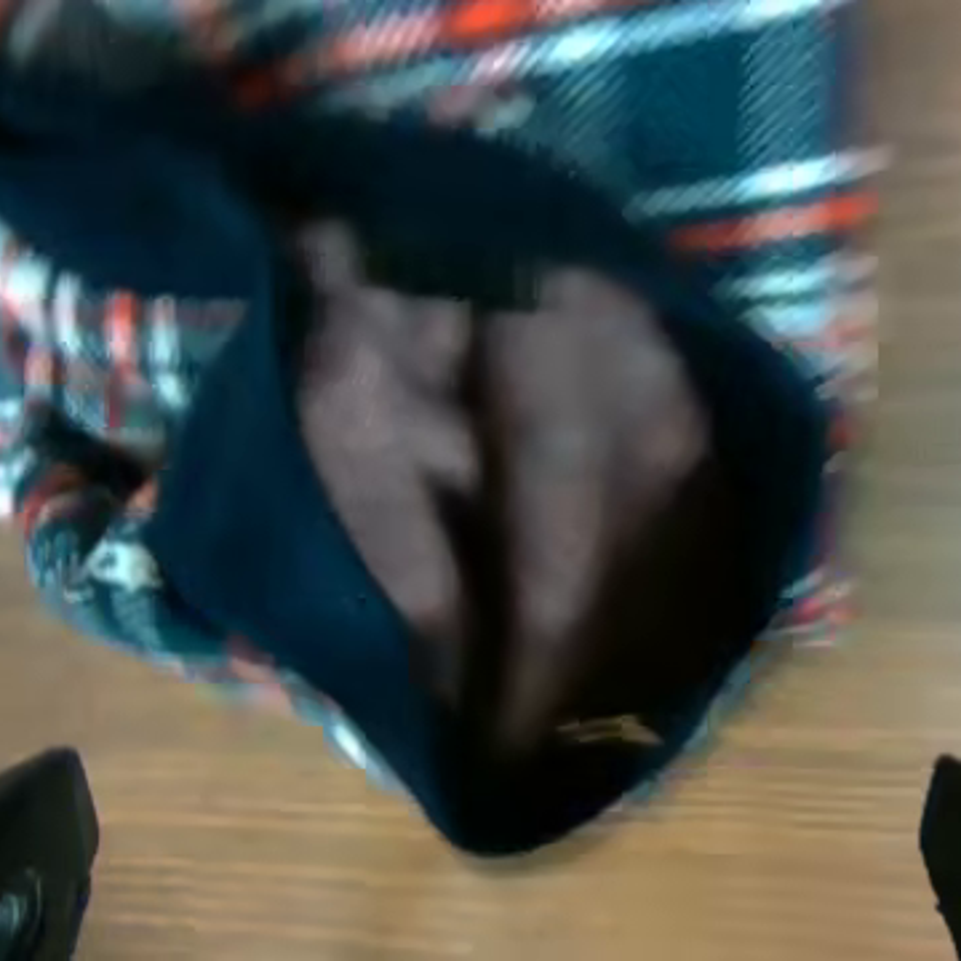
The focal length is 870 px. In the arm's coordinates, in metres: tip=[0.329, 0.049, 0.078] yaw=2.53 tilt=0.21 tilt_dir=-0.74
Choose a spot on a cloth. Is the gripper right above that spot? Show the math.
Cloth: pixel (481, 508)
Going straight down, the gripper lands at: (617, 493)
Offset right in the picture ~ -0.026 m
Offset up in the picture ~ -0.005 m
Picture right, in the arm's axes = (cos(yaw), sin(yaw)) = (cos(2.53), sin(2.53)) = (-0.819, 0.574)
Picture up, in the arm's axes = (-sin(yaw), cos(yaw)) = (-0.574, -0.819)
Move = offset right * picture right + offset up * picture up = -0.026 * (-0.819, 0.574) + (-0.005) * (-0.574, -0.819) = (0.024, -0.011) m
Goal = tip + move = (0.329, 0.049) + (0.024, -0.011) = (0.353, 0.038) m
Length of the move = sqrt(0.024**2 + (-0.011)**2) = 0.026 m
Lined up (within 0.02 m)? 0.026 >= 0.02, so no
